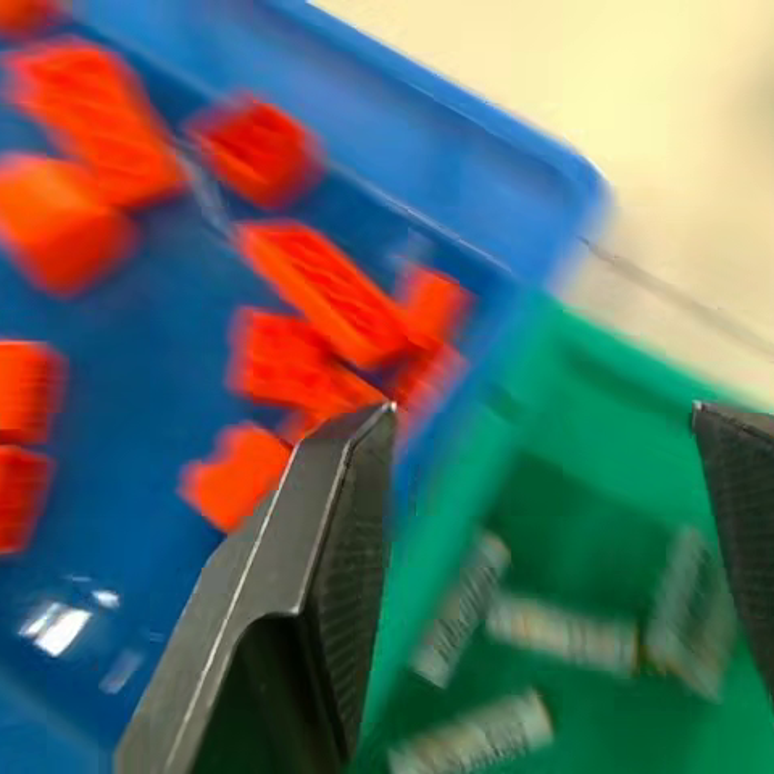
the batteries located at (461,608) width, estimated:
1.3 cm
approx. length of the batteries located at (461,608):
4.8 cm
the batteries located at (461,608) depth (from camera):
20.0 cm
